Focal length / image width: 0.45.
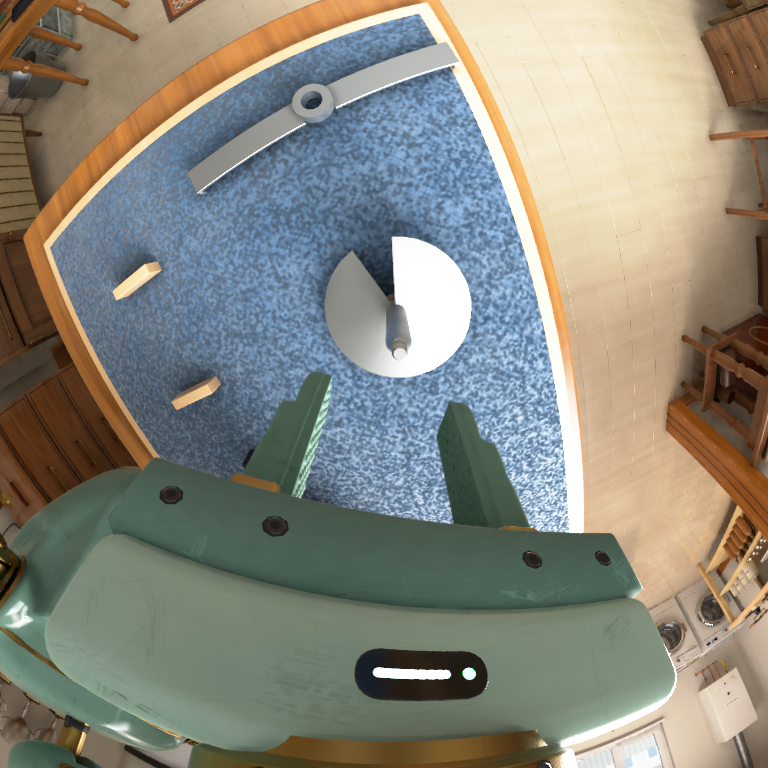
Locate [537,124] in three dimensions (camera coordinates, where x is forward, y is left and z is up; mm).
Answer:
(896, -542, 916)

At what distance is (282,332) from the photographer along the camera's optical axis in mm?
277

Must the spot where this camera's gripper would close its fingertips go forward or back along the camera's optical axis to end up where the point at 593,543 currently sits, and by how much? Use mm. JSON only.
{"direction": "back", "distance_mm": 87}

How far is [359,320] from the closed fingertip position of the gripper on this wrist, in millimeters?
118

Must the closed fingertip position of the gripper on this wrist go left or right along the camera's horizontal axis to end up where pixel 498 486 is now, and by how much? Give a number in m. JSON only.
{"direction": "right", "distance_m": 0.034}

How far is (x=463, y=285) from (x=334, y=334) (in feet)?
0.340

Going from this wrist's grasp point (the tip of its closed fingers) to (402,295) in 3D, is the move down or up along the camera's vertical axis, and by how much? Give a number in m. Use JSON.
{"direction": "up", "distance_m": 0.071}

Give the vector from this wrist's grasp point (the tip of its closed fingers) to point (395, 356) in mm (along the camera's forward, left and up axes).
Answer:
(14, -4, 23)

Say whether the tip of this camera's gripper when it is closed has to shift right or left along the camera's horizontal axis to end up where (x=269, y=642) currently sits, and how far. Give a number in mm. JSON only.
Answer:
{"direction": "left", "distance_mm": 16}

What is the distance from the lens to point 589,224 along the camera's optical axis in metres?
1.042

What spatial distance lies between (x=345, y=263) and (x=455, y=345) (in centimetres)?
10.2

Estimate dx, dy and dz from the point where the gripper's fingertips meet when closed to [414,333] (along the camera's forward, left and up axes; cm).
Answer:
(9.8, -2.1, 4.7)

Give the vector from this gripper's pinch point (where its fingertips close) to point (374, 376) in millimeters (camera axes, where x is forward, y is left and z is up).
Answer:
(141, 9, 17)

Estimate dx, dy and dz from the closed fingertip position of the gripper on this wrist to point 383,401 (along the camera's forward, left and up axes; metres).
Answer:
(0.151, 0.002, -0.005)

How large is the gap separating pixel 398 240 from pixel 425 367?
9.9cm

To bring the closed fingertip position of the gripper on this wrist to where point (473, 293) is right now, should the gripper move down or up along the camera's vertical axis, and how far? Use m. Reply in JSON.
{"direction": "up", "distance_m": 0.082}

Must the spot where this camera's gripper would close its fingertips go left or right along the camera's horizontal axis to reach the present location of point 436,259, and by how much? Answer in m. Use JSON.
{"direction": "right", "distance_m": 0.034}

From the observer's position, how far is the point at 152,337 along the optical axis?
27.8 centimetres

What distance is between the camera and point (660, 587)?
225.1 cm

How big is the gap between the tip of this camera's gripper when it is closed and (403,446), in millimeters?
179
